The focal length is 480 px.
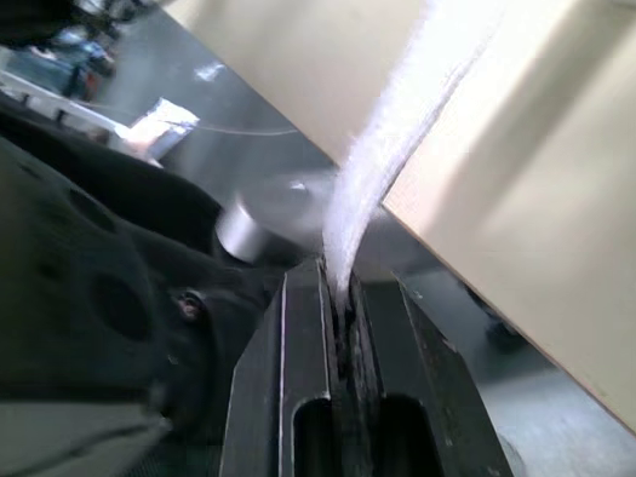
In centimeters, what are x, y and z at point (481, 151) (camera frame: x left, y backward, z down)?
(-5.0, -14.6, -2.7)

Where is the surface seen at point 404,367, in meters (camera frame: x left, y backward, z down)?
(-0.012, -0.065, 0.018)

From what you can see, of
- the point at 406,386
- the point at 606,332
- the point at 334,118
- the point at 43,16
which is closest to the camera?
the point at 406,386

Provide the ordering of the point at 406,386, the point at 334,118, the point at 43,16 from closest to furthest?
the point at 406,386 → the point at 334,118 → the point at 43,16

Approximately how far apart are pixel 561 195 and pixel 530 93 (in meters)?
0.035

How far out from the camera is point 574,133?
0.130 meters

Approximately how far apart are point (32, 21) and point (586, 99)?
298mm

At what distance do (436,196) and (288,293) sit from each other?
0.286 ft

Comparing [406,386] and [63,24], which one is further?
[63,24]

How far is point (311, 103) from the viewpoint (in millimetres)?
208

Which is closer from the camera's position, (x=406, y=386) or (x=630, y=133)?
(x=406, y=386)

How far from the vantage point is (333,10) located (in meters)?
0.214

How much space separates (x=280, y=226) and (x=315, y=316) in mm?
320

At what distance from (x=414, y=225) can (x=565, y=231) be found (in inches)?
1.74

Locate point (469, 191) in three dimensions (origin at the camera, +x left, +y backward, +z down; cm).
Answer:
(-4.6, -14.4, -1.4)

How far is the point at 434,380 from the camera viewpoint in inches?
2.53

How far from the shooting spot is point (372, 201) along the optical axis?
0.078 metres

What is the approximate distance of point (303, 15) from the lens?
227 millimetres

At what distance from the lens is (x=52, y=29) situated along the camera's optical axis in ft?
0.922

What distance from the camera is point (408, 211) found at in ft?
0.513

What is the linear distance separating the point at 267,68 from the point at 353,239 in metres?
0.180

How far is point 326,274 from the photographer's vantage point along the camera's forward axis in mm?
83
